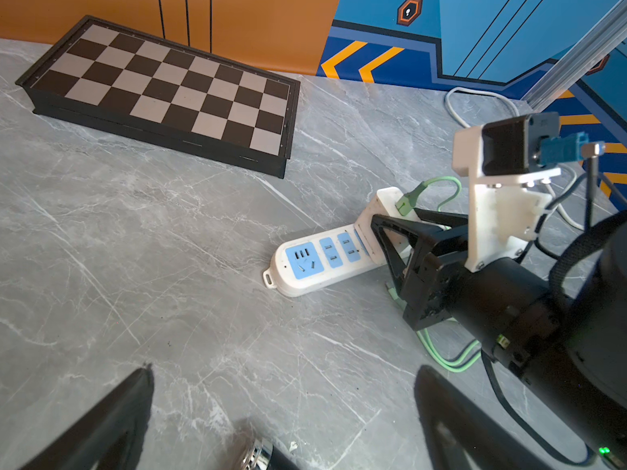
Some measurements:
larger camera distance the surface at 508,447 or the surface at 363,410	the surface at 363,410
depth at the surface at 309,57	0.503 meters
the surface at 229,34 distance from lens	0.429 meters
the surface at 580,334-to-surface at 103,38 depth gap	0.192 meters
the surface at 467,218 z distance from camera	0.241 meters
